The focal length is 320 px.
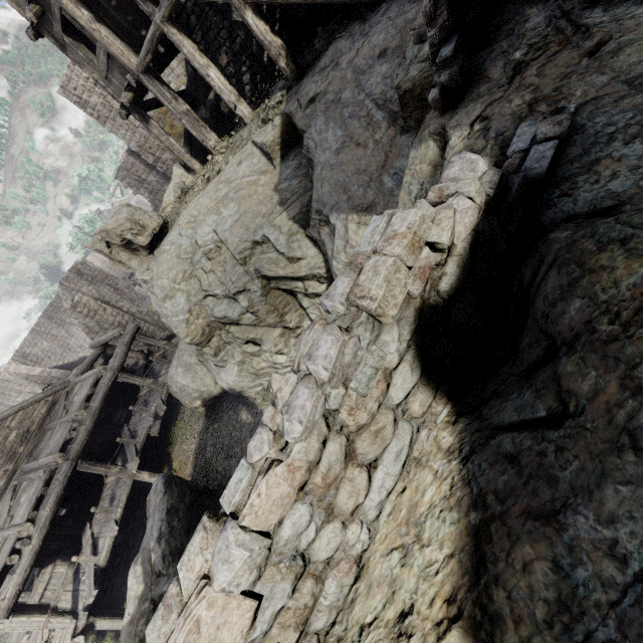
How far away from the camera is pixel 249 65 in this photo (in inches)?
419

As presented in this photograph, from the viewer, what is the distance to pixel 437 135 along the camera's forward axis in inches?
110

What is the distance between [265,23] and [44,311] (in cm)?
4181

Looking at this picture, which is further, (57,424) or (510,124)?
(57,424)

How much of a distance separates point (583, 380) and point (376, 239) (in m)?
0.92

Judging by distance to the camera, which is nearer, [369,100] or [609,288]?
[609,288]

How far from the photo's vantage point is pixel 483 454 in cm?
133

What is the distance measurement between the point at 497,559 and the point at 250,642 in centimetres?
91

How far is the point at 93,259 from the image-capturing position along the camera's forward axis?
52281 mm

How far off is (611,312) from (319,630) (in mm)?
1685

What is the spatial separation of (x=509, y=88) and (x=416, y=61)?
2.04 m

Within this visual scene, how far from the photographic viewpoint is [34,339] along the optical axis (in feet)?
113

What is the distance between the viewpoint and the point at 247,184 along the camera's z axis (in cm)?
862

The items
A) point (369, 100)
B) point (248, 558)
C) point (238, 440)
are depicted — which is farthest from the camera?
point (238, 440)

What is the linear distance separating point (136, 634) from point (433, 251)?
10.3 meters

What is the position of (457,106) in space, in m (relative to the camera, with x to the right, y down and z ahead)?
(1.13, -1.78, 2.66)

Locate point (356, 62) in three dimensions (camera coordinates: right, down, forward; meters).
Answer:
(0.57, -4.26, 5.29)

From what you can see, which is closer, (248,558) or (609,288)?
(248,558)

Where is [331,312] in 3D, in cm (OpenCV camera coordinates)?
(4, -3, 126)

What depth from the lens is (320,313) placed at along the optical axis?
8492mm

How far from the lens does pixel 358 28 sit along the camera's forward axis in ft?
20.7

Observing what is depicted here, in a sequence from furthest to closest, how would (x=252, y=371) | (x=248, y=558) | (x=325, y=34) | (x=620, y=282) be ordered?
(x=252, y=371) → (x=325, y=34) → (x=620, y=282) → (x=248, y=558)

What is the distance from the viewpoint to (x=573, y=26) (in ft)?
6.98
